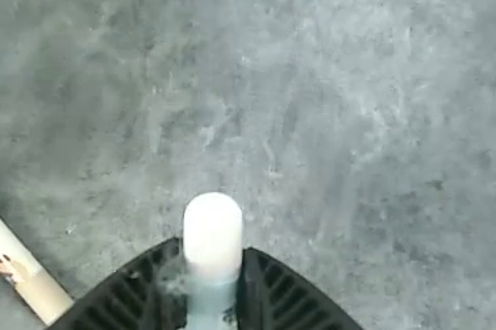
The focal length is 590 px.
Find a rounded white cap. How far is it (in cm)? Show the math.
Pixel: (213, 213)
Edge pixels: (183, 235), (241, 235)
Span in pixels = 241 - 183 = 58 px
Physical span ~ 1.2 cm
Depth = focal length * physical span / span in pixels = 590 * 1.2 / 58 = 12.2 cm
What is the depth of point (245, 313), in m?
0.122
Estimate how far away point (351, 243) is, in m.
0.210
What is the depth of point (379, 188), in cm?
21.1
